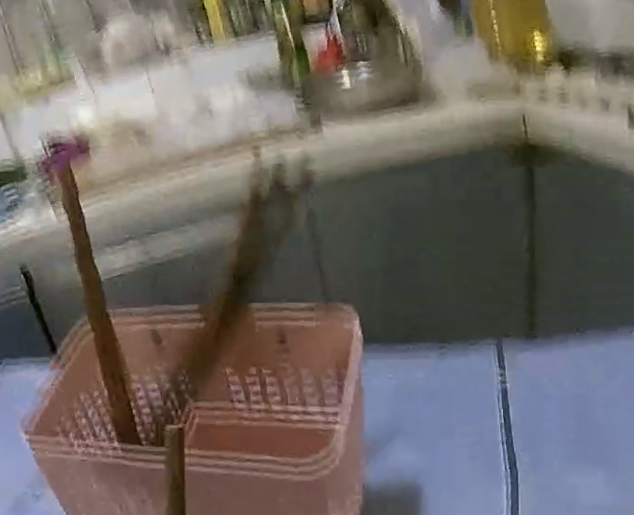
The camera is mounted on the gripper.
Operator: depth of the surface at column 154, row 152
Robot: 82.0 cm.
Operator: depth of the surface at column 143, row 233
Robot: 70.4 cm.
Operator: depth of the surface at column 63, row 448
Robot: 24.4 cm.
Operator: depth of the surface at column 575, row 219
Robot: 79.1 cm.
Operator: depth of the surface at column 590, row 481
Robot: 30.9 cm.
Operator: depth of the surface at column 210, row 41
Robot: 119.8 cm.
